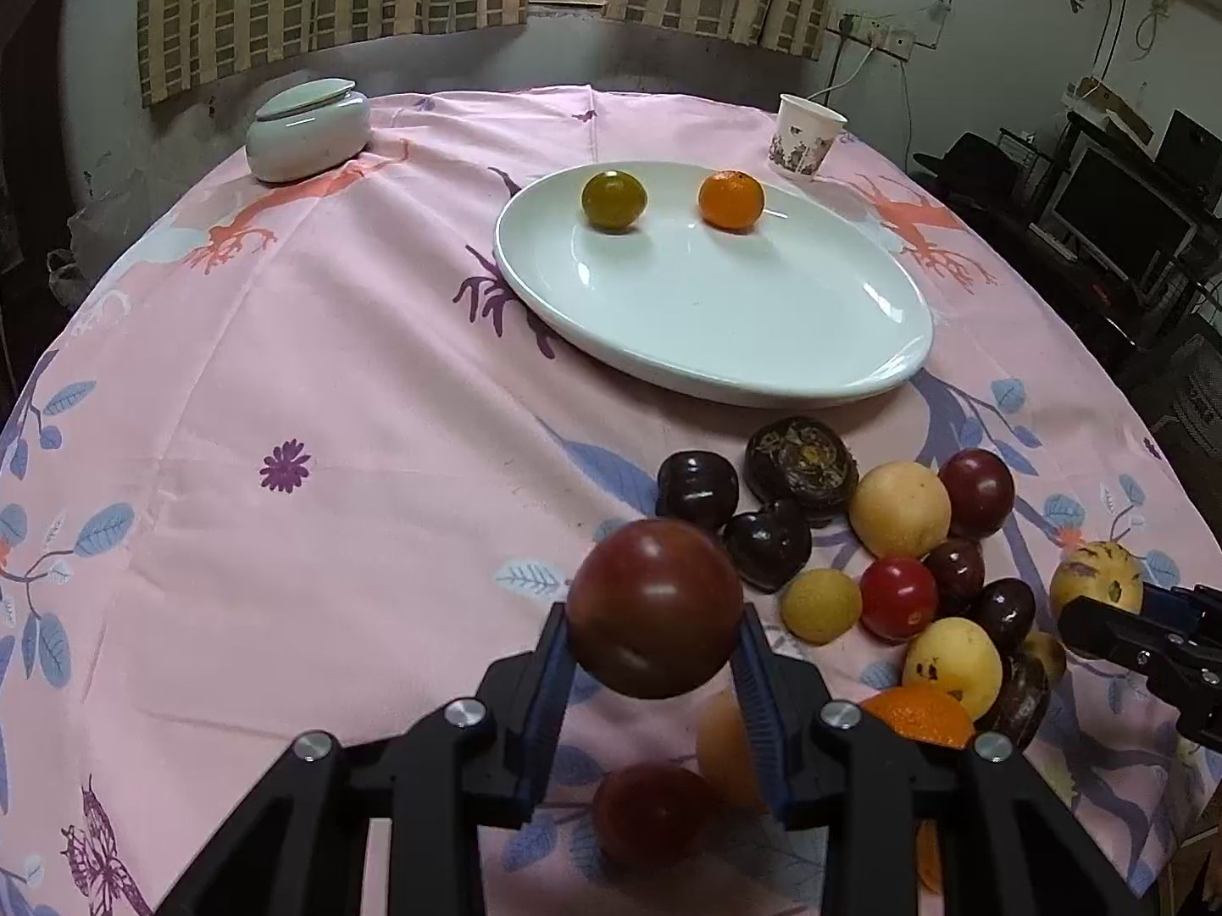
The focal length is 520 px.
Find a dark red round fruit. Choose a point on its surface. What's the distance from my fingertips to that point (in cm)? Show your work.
Where the fingertips would meet: at (649, 618), depth ≈ 13.1 cm
Dark red round fruit: at (656, 607), depth ≈ 10.1 cm
Forward = object depth - fingertip depth = 10.1 - 13.1 = -3.0 cm
Right of the fingertips ≈ 0.1 cm
Down from the fingertips ≈ -1.0 cm
Straight-line distance = √(forward² + right² + down²) = √((-3.0)² + 0.1² + (-1.0)²) = 3.2 cm
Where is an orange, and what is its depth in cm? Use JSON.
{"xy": [730, 197], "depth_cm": 31.4}
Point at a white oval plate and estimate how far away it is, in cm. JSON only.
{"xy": [736, 327], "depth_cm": 26.8}
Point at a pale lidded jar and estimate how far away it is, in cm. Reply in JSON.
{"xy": [308, 128], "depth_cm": 32.1}
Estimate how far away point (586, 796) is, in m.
0.130
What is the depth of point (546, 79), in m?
0.872
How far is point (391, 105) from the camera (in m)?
0.494
